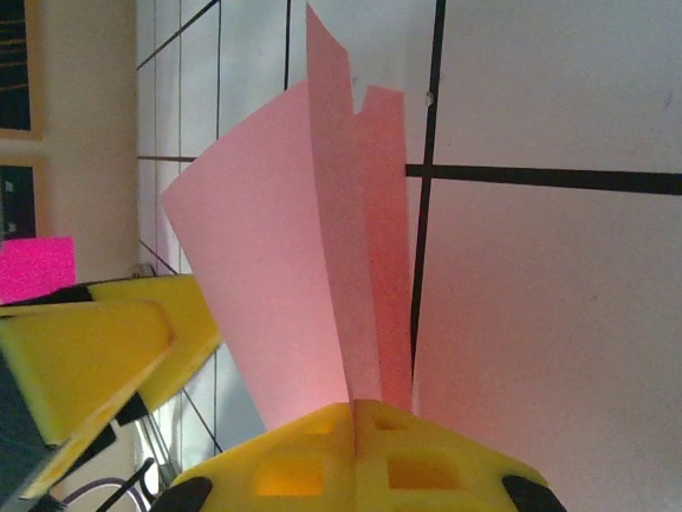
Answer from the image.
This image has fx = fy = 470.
The front-to-back separation from the spot at (131, 412) back to the spot at (207, 95) is 12.7 centimeters.
In camera coordinates, the spot at (384, 82) has a depth of 15.3 centimeters.
Measured point to point, the spot at (384, 82) and the spot at (596, 128) are 7.6 centimeters apart.
From where the picture was taken, the spot at (18, 313) is about 12.0 centimeters away.
distance from the spot at (18, 313) to the spot at (538, 415) is roughly 13.3 centimeters
The nearer to the camera, of the spot at (596, 128) and the spot at (103, 396), is the spot at (596, 128).
The depth of the spot at (538, 415) is 11.1 centimeters.
